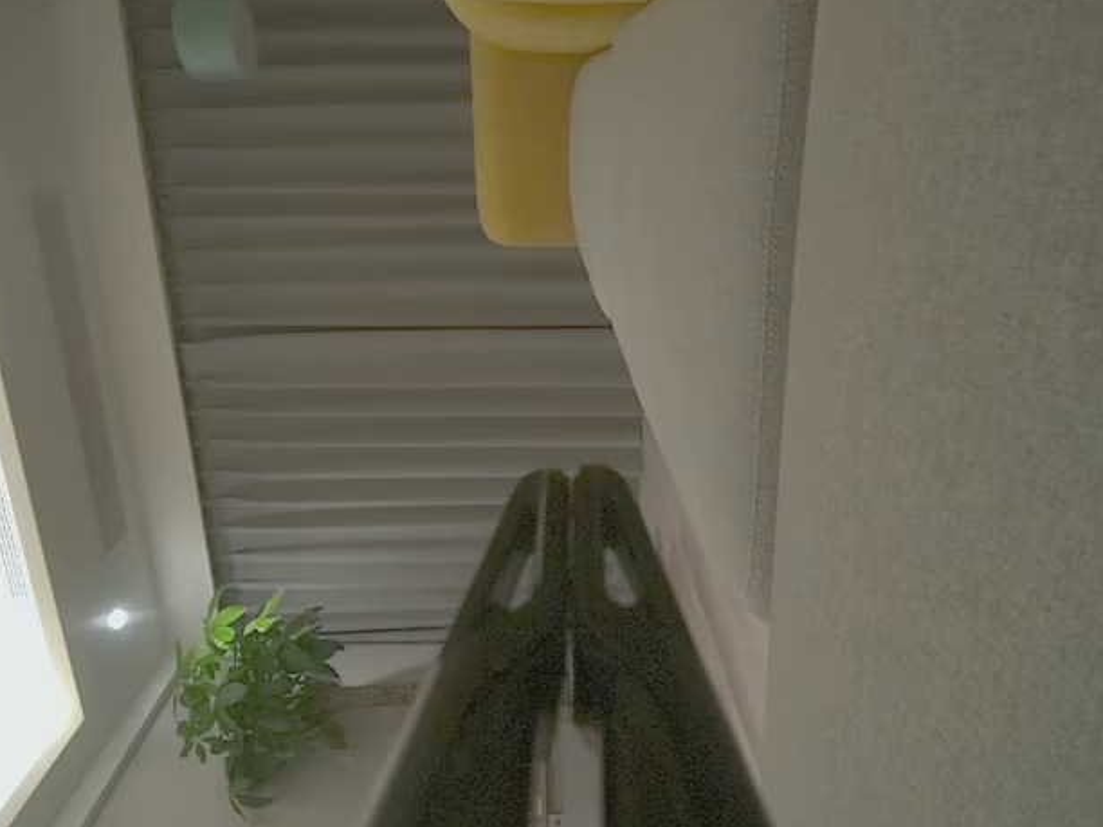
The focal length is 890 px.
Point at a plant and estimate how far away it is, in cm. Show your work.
Position in the image: (251, 689)
Edge pixels: (181, 705), (325, 702)
Span in pixels = sqrt((325 - 181)^2 + (705 - 702)^2) = 144 px
Actual span: about 56.9 cm
Distance from the camera = focal length * actual span / span in pixels = 890 * 56.9 / 144 = 351.7 cm
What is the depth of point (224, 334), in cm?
398.3
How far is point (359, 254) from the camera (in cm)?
388.3
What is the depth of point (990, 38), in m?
0.225
